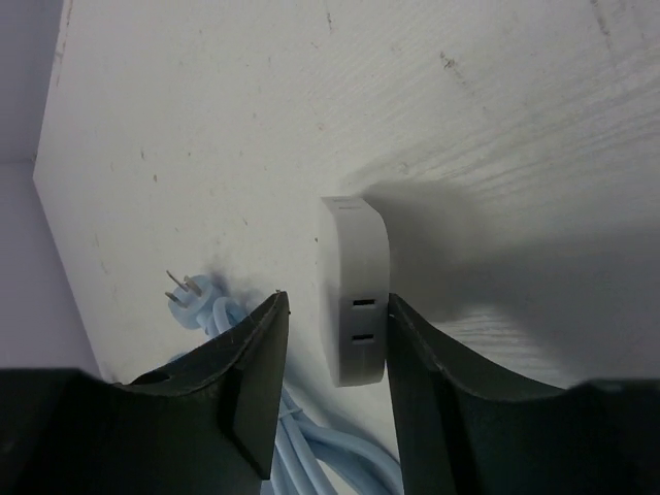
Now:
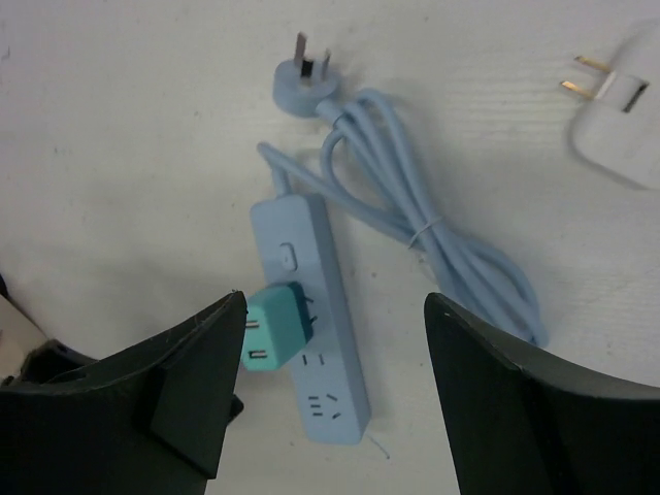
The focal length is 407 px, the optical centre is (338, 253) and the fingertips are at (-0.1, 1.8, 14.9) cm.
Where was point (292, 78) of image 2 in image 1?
[176, 302]
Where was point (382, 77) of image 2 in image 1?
[242, 275]
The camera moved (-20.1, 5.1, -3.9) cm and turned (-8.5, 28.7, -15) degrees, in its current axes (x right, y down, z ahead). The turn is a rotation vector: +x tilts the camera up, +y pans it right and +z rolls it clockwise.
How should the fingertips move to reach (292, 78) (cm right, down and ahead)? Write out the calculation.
In image 1: (176, 302)
Lens distortion: small
Corrected for the turn = (176, 302) rotated by (8.5, -28.7, 15) degrees = (-155, 150)
Shift in x = -155 - 292 = -447 px
Pixels from centre = -155 - 338 = -493 px
Depth = (focal length × move right - pixels from centre × move ahead) / shift = (407 × (-20.1) - (-493) × (-3.9)) / (-447) = (-8180.7 - 1922.7) / (-447) = -10103.4 / (-447) = 22.6 cm
Right of the camera = (x - centre x) × depth / focal length = (292 - 338) × 22.6 / 407 = -2.6 cm
Down from the camera = (y - centre y) × depth / focal length = (78 - 253) × 22.6 / 407 = -9.7 cm
Offset = (right, down, depth) - fingertips = (-2.6, -9.7, 22.6) - (-0.1, 1.8, 14.9) = (-2.5, -11.5, 7.7) cm
Between the fingers? no
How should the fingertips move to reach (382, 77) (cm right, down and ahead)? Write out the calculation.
In image 1: (242, 275)
Lens distortion: small
Corrected for the turn = (242, 275) rotated by (8.5, -28.7, 15) degrees = (-22, 144)
Shift in x = -22 - 382 = -404 px
Pixels from centre = -22 - 338 = -360 px
Depth = (focal length × move right - pixels from centre × move ahead) / shift = (407 × (-20.1) - (-360) × (-3.9)) / (-404) = (-8180.7 - 1404) / (-404) = -9584.7 / (-404) = 23.7 cm
Right of the camera = (x - centre x) × depth / focal length = (382 - 338) × 23.7 / 407 = 2.6 cm
Down from the camera = (y - centre y) × depth / focal length = (77 - 253) × 23.7 / 407 = -10.2 cm
Offset = (right, down, depth) - fingertips = (2.6, -10.2, 23.7) - (-0.1, 1.8, 14.9) = (2.7, -12.0, 8.8) cm
Between the fingers? no
